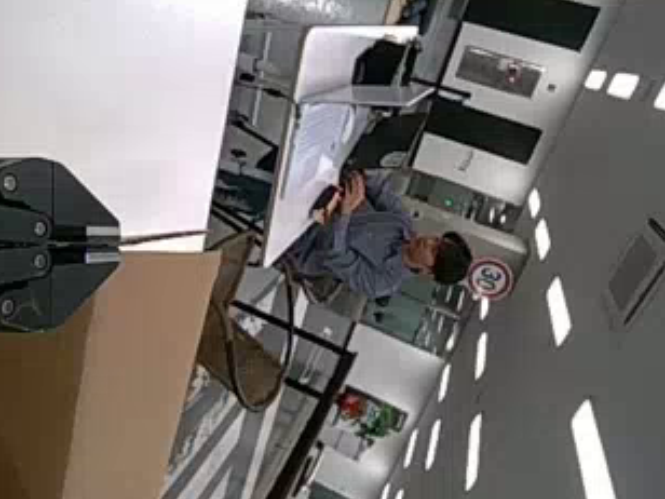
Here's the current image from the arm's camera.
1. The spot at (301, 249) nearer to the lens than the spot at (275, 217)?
No.
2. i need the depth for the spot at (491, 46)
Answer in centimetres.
Around 961 cm.
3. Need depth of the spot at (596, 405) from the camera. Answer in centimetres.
Roughly 375 cm from the viewpoint.
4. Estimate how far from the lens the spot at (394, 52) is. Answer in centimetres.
Roughly 144 cm from the viewpoint.
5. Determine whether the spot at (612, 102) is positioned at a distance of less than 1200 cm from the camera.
Yes.
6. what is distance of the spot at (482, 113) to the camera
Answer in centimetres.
Estimated at 1010 cm.
